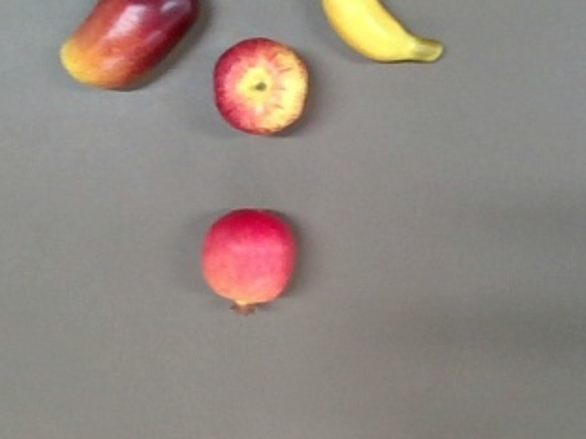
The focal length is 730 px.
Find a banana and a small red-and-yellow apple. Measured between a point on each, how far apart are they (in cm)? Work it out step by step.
Banana: pixel (357, 12), depth ≈ 55.9 cm
Small red-and-yellow apple: pixel (260, 75), depth ≈ 55.0 cm
Gap in the image plane ≈ 9.1 cm
Depth gap = 55.9 - 55.0 = 0.9 cm
Straight-line distance = √(gap in the image plane² + depth gap²) = √(9.1² + 0.9²) = 9.1 cm
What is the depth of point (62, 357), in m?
0.69
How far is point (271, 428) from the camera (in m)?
0.68
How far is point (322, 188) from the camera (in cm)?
62.4
